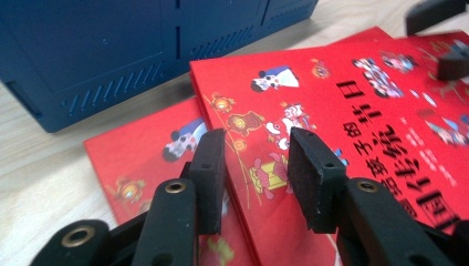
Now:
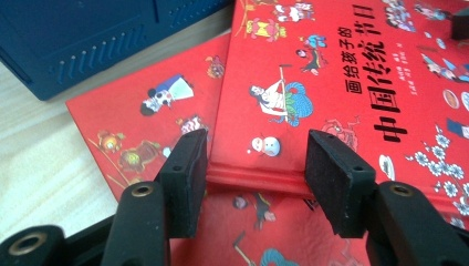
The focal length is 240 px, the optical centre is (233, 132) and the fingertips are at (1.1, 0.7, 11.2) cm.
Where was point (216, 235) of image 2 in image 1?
out of view
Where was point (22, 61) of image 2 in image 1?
[34, 94]
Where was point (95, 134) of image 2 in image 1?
[114, 181]
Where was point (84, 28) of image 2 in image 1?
[105, 63]
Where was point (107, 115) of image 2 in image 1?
[128, 159]
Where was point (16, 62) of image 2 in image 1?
[27, 96]
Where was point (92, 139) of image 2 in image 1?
[110, 185]
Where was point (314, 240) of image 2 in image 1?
out of view
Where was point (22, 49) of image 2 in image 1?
[38, 83]
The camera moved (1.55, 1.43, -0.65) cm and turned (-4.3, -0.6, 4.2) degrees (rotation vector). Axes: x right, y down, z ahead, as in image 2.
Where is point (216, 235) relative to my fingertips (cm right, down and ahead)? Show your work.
Match in image 1: out of view, so can't triangulate
Depth ≈ 10.3 cm
Right of the camera = (x − centre x) × depth ÷ focal length = (216 − 233) × 10.3 ÷ 240 = -0.7 cm
Down from the camera = (y − centre y) × depth ÷ focal length = (235 − 132) × 10.3 ÷ 240 = 4.4 cm
Offset = (right, down, depth) − fingertips = (-0.7, 4.4, 10.3) − (1.1, 0.7, 11.2) = (-1.8, 3.7, -0.9) cm
If I closed now, would that point be between the fingertips? no
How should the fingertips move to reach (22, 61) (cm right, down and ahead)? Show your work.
Match in image 1: (34, 94)
Lens distortion: small
With the camera's turn undone = (34, 94) rotated by (4.3, 0.6, -4.2) degrees = (33, 90)
Disparity in y = 90 − 61 = 29 px
Pixels from centre = 90 − 132 = -42 px
Depth = (focal length × move down − pixels from centre × move ahead) ÷ disparity = (240 × 1.43 − (-42) × (-0.65)) ÷ 29 = (343.2 − 27.3) ÷ 29 = 315.9 ÷ 29 = 10.9 cm
Right of the camera = (x − centre x) × depth ÷ focal length = (22 − 233) × 10.9 ÷ 240 = -9.6 cm
Down from the camera = (y − centre y) × depth ÷ focal length = (61 − 132) × 10.9 ÷ 240 = -3.2 cm
Offset = (right, down, depth) − fingertips = (-9.6, -3.2, 10.9) − (1.1, 0.7, 11.2) = (-10.7, -3.9, -0.3) cm
If I closed now, would that point be between the fingertips? no
